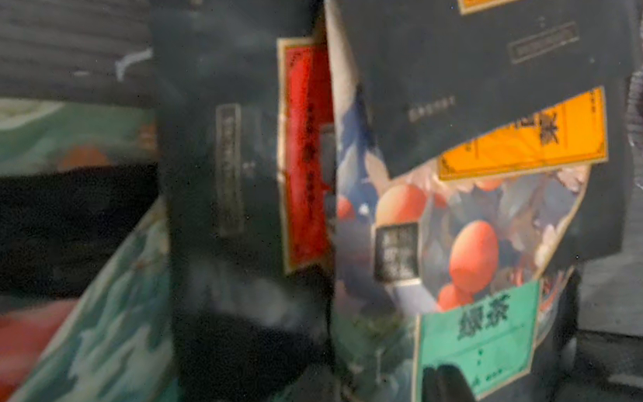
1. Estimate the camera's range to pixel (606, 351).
15.0 cm.
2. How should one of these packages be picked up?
Gently, without crushing it.
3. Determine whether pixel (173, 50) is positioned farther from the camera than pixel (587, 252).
No.
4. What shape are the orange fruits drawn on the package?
Rounded, like ovals.
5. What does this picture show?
A slightly blurry close-up of several dark packages with colourful labels and illustrated artwork, lying on a dark surface.
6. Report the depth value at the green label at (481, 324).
11.1 cm.
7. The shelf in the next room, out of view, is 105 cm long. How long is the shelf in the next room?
The shelf is 105 cm long.
